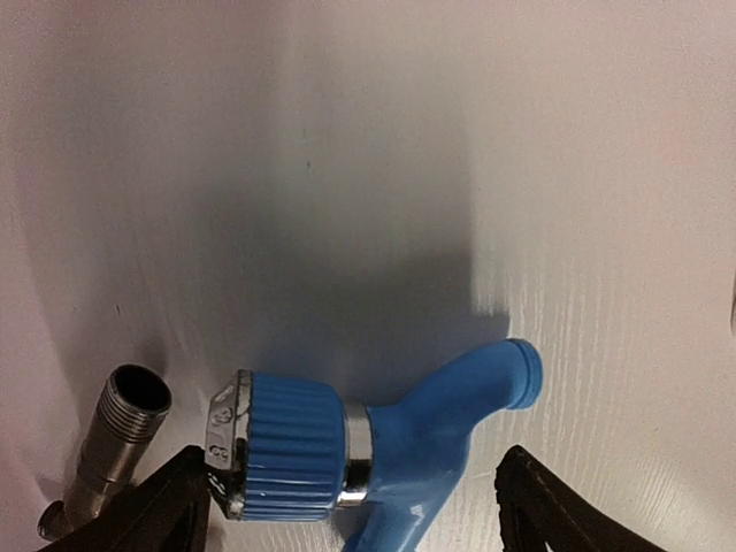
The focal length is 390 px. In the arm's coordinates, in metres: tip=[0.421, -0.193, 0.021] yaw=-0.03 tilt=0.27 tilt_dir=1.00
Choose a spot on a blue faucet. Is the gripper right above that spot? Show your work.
Blue faucet: at (294, 453)
Going straight down, the gripper lands at: (359, 467)
Offset right in the picture: about -0.015 m
Offset up in the picture: about 0.016 m
Picture right, in the arm's axes = (cos(yaw), sin(yaw)) = (cos(-0.03), sin(-0.03)) = (1.000, -0.030)
Picture up, in the arm's axes = (-sin(yaw), cos(yaw)) = (0.030, 1.000)
Move = offset right * picture right + offset up * picture up = -0.015 * (1.000, -0.030) + 0.016 * (0.030, 1.000) = (-0.015, 0.016) m
Target = tip + move = (0.421, -0.193) + (-0.015, 0.016) = (0.406, -0.177) m
Length of the move = sqrt((-0.015)^2 + 0.016^2) = 0.022 m
Lined up (within 0.02 m)? 0.022 >= 0.02, so no
